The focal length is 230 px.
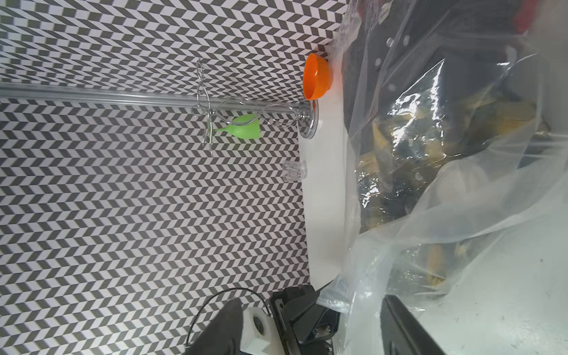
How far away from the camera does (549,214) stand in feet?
0.682

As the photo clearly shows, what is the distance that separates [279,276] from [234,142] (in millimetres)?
497

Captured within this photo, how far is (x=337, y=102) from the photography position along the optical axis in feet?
1.812

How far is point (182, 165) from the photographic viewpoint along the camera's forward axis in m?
0.771

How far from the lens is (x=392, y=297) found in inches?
3.35

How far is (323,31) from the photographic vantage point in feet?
1.754

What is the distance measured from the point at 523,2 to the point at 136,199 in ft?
2.891

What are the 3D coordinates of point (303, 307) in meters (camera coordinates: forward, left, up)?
(0.270, -0.024, -0.143)

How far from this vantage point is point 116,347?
0.682 metres

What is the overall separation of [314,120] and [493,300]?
21.40 inches

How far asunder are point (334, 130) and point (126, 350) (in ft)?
2.770

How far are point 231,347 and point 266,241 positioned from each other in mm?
792

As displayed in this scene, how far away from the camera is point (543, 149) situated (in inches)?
7.91

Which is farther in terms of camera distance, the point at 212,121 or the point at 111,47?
the point at 212,121

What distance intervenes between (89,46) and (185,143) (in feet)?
1.066

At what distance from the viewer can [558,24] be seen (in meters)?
0.185

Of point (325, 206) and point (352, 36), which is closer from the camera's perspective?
point (352, 36)

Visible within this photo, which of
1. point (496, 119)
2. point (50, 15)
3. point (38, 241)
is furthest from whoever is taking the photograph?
point (38, 241)

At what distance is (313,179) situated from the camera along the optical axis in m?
0.737

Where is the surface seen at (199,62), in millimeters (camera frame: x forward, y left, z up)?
(609, 223, 288)

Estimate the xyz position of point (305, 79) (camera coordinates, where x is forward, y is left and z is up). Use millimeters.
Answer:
(627, -62, 255)

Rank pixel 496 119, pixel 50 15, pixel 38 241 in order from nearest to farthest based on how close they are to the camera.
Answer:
pixel 496 119 → pixel 50 15 → pixel 38 241
